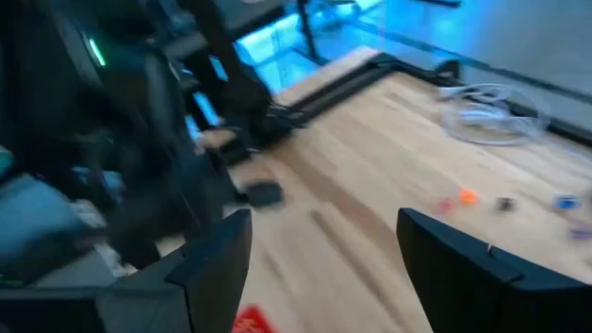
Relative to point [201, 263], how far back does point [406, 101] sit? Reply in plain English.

The additional distance from the camera to point [406, 101], beyond point [201, 263], is 0.606 m.

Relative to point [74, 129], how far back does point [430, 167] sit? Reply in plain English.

The additional distance from the camera to point [430, 167], beyond point [74, 129], is 0.360 m.

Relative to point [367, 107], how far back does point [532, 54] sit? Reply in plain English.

The additional distance from the camera to point [532, 54], beyond point [367, 107], is 1.299 m.

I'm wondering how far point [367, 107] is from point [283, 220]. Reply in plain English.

Point [283, 220] and point [367, 107] sit about 0.334 m from each other.

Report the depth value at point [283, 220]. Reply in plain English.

Point [283, 220] is at a depth of 0.543 m.

